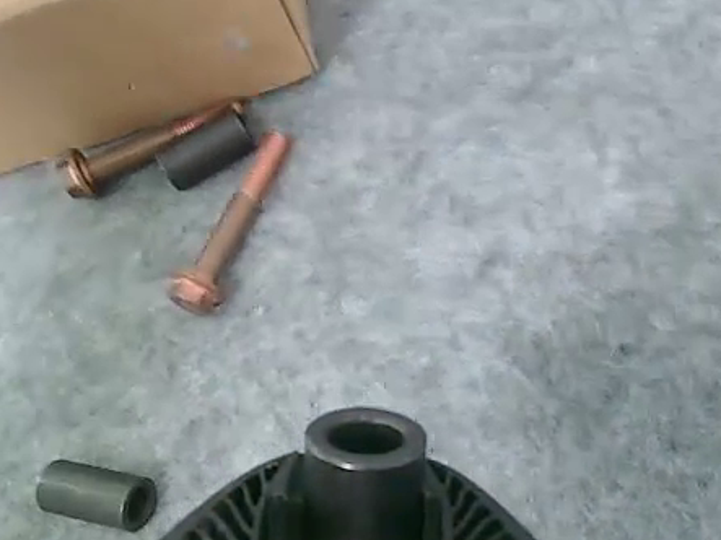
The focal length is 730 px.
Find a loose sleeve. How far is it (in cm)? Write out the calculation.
Position in the image: (95, 493)
Opposite edges: (38, 482), (156, 508)
Span in pixels = √((156 - 38)² + (508 - 482)²) = 121 px
Actual span ≈ 4.0 cm
Distance from the camera = focal length × actual span / span in pixels = 730 × 4.0 / 121 = 24.1 cm
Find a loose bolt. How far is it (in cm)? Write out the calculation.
Position in the image: (231, 222)
Opposite edges: (186, 308), (290, 143)
Span in pixels = √((290 - 186)² + (308 - 143)²) = 195 px
Actual span ≈ 7.5 cm
Distance from the camera = focal length × actual span / span in pixels = 730 × 7.5 / 195 = 28.1 cm
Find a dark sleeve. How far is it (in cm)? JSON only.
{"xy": [360, 535], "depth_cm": 11.8}
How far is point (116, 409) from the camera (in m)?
0.259
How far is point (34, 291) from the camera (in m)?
0.285
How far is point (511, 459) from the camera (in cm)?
22.4
